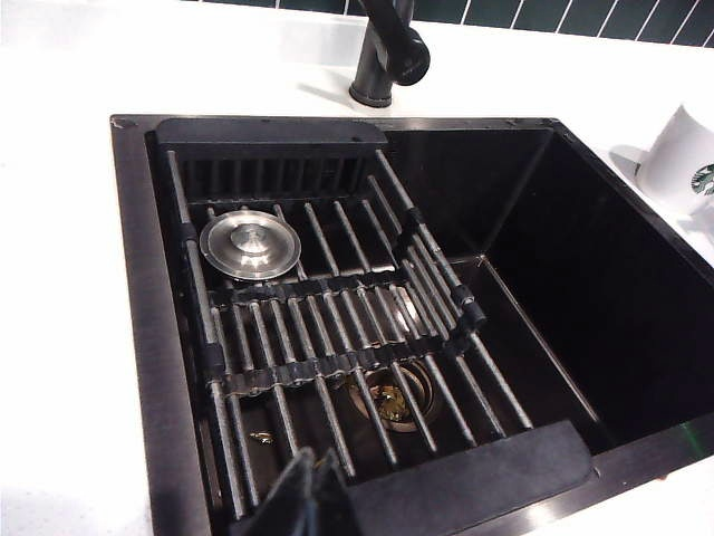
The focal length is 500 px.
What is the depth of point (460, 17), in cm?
62.1
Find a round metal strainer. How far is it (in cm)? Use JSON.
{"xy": [249, 245], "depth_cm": 43.7}
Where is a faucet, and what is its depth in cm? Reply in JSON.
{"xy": [395, 56], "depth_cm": 45.9}
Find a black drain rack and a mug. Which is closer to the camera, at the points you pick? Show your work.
Black drain rack: pixel (310, 326), depth ≈ 42.5 cm
Mug: pixel (675, 175), depth ≈ 52.6 cm
Compare the depths: 42.5 < 52.6
Closer: black drain rack
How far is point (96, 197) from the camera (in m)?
0.366
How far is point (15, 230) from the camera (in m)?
0.329
